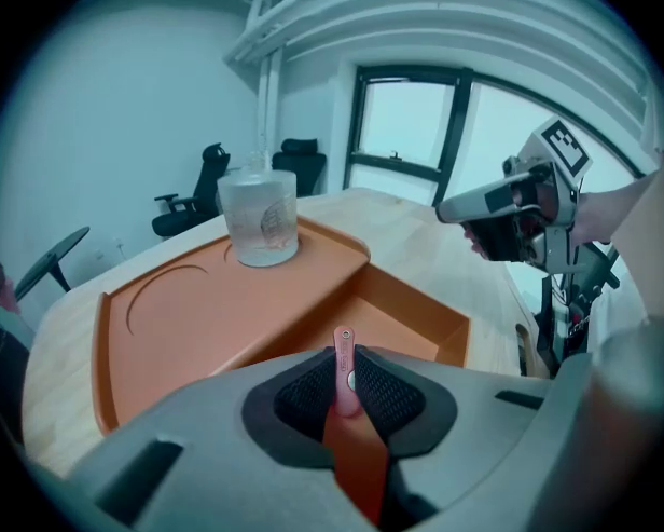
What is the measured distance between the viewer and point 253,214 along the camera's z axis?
0.358 feet

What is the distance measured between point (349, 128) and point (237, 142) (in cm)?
119.9

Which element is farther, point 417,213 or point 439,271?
point 417,213

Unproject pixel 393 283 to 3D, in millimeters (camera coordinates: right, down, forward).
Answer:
(62, 17, 157)

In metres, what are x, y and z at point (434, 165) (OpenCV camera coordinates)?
(0.808, -0.798, 1.036)

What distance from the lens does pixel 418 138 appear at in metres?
1.022

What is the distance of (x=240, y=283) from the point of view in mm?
122

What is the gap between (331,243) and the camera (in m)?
0.179

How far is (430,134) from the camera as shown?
0.946m

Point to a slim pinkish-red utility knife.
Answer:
(342, 371)

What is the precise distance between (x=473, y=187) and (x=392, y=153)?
2.371 ft

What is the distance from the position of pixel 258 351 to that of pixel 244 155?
7.049 ft

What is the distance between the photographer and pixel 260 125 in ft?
4.132

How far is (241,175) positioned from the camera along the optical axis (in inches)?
4.11

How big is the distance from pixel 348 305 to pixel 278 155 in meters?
1.589

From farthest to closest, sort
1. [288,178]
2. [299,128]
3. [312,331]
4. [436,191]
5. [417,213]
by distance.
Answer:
[299,128]
[436,191]
[417,213]
[312,331]
[288,178]

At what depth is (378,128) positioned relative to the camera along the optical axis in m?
1.169

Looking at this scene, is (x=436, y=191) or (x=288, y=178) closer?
(x=288, y=178)
